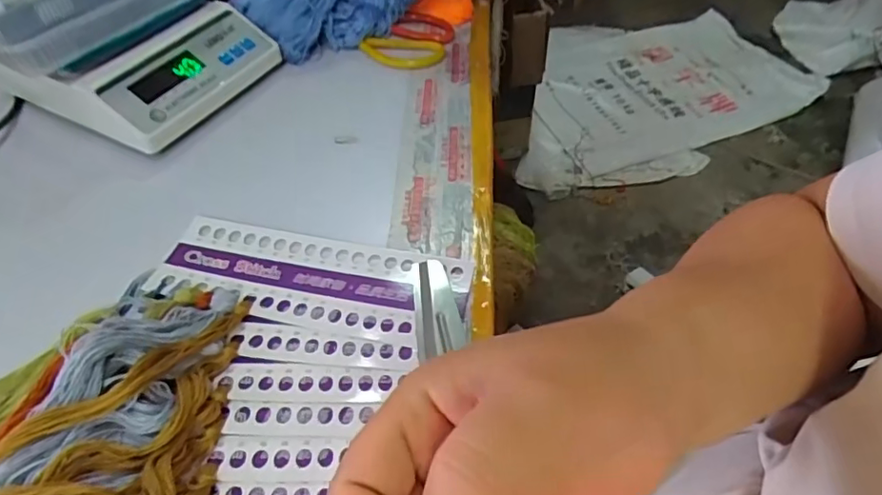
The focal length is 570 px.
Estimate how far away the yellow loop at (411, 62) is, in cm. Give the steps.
Edges: (359, 48), (444, 57)
Actual size ≈ 9.9 cm
Apparent size = sqrt((444 - 359)^2 + (57 - 48)^2) = 85 px
Depth = focal length * actual size / apparent size = 570 * 9.9 / 85 = 66.4 cm
